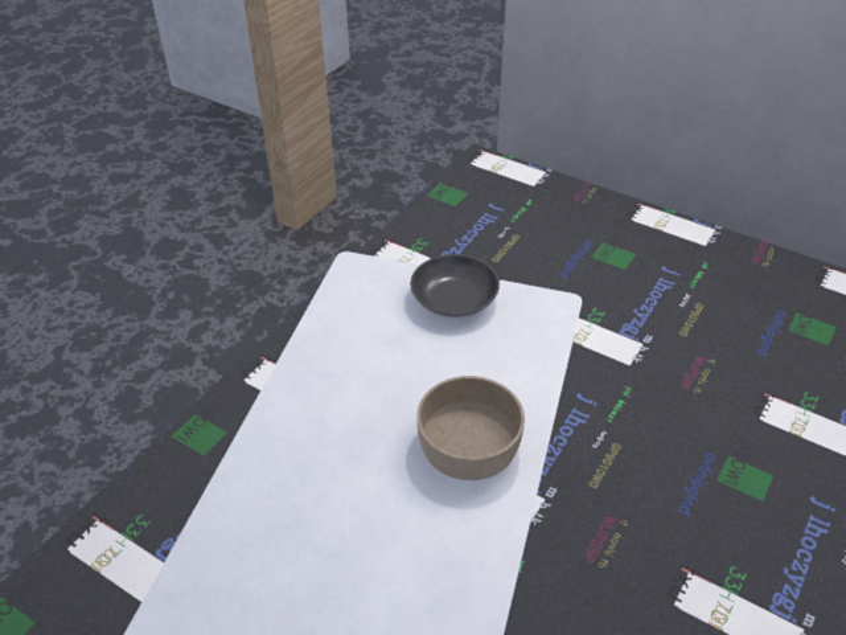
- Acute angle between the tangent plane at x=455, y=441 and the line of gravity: 90°
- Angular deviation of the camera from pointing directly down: 46°
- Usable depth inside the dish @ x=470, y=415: 28 mm
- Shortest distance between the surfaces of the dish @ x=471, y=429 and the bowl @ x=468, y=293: 94 mm
